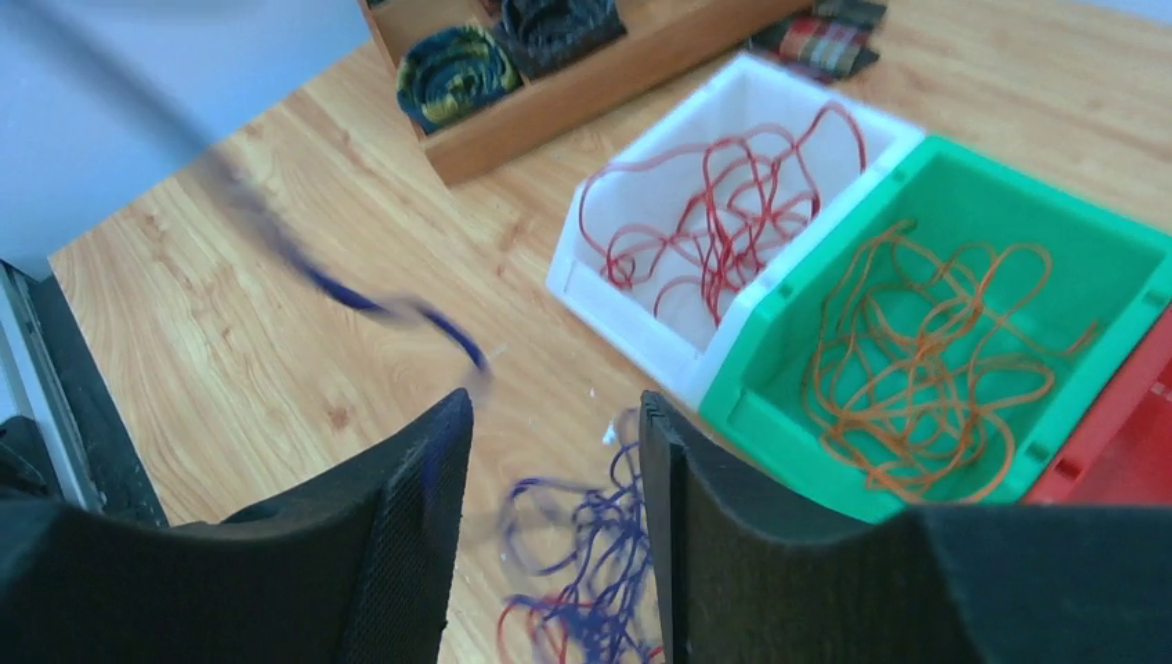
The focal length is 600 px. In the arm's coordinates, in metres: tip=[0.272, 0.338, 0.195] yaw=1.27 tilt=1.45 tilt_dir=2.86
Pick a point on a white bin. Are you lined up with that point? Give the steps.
White bin: pixel (622, 325)
Going straight down, the gripper lands at: (631, 561)
Offset right in the picture ≈ 0.005 m
Offset up in the picture ≈ 0.116 m
Picture right, in the arm's axes = (cos(yaw), sin(yaw)) = (cos(1.27), sin(1.27)) = (0.296, 0.955)
Picture up, in the arm's axes = (-sin(yaw), cos(yaw)) = (-0.955, 0.296)
Move = offset right × picture right + offset up × picture up = 0.005 × (0.296, 0.955) + 0.116 × (-0.955, 0.296) = (-0.109, 0.039) m
Target = tip + move = (0.272, 0.338) + (-0.109, 0.039) = (0.163, 0.377) m
Length of the move = √((-0.109)² + 0.039²) = 0.116 m
Lined up (within 0.02 m)? 0.116 ≥ 0.02, so no
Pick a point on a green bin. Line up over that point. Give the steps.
Green bin: pixel (857, 477)
Going straight down, the gripper lands at: (631, 561)
Offset right in the picture ≈ 0.104 m
Offset up in the picture ≈ 0.021 m
Picture right, in the arm's axes = (cos(yaw), sin(yaw)) = (cos(1.27), sin(1.27)) = (0.296, 0.955)
Picture up, in the arm's axes = (-sin(yaw), cos(yaw)) = (-0.955, 0.296)
Move = offset right × picture right + offset up × picture up = 0.104 × (0.296, 0.955) + 0.021 × (-0.955, 0.296) = (0.011, 0.106) m
Target = tip + move = (0.272, 0.338) + (0.011, 0.106) = (0.283, 0.444) m
Length of the move = √(0.011² + 0.106²) = 0.107 m
Lined up before the move (within 0.02 m)? 0.107 ≥ 0.02, so no
